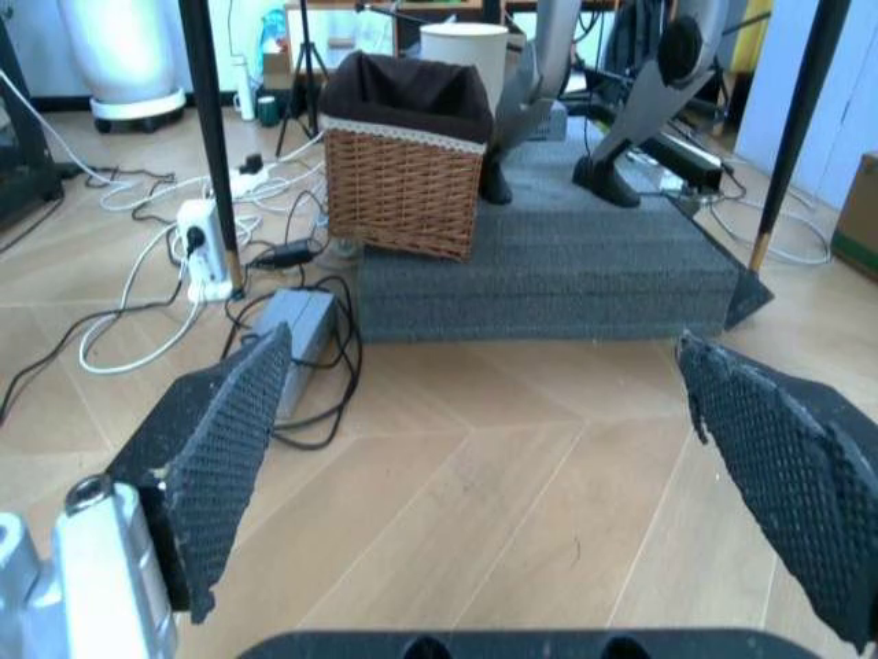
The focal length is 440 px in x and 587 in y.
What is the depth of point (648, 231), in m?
1.01
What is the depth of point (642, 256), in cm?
92.1
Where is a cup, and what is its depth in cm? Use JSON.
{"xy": [266, 106], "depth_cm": 205.8}
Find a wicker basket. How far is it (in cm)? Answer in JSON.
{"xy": [404, 186], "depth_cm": 84.7}
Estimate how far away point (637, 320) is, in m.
0.91
